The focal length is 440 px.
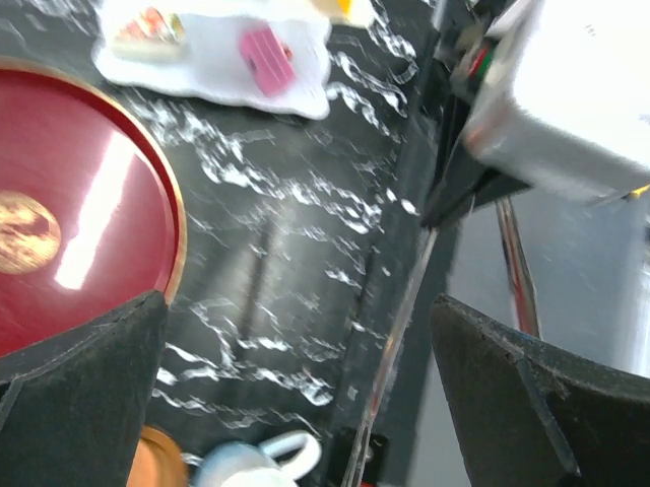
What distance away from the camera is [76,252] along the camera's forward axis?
40.3 centimetres

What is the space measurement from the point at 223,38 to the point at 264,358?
0.356m

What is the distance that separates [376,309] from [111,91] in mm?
378

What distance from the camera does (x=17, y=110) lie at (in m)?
0.395

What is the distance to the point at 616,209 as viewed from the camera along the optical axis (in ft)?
2.450

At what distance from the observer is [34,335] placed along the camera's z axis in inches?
15.06

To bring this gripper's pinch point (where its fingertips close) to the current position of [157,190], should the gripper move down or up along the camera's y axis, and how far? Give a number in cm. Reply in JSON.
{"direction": "up", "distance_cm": 7.3}

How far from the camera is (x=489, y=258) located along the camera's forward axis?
619mm

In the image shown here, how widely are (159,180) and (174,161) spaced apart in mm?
28

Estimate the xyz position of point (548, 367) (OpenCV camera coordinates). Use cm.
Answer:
(4.2, 2.3, 8.4)

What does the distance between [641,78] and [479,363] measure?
0.072m

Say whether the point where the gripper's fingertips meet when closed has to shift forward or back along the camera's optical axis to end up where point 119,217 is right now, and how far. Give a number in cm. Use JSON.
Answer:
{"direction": "forward", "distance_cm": 27.3}

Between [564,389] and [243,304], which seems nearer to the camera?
[564,389]

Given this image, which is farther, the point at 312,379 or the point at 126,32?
the point at 312,379

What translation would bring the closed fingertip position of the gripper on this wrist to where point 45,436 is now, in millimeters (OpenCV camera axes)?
(-42, 17, -71)

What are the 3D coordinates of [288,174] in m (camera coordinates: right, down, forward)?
(-0.042, -0.080, 0.506)

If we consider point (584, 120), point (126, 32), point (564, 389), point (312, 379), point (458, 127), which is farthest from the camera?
point (312, 379)

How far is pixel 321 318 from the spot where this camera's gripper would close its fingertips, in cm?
36.3

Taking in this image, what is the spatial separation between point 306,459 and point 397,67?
0.483 meters

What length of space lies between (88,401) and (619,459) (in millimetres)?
98

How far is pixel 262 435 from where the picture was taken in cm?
46.3

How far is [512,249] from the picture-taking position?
264mm

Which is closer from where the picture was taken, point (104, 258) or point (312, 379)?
point (104, 258)

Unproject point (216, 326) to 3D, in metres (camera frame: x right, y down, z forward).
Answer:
(-0.114, 0.087, 0.455)

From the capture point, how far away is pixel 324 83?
21.15 inches

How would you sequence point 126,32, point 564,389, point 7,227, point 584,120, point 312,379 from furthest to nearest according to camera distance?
point 312,379 → point 126,32 → point 7,227 → point 584,120 → point 564,389

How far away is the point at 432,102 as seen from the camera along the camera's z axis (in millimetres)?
603
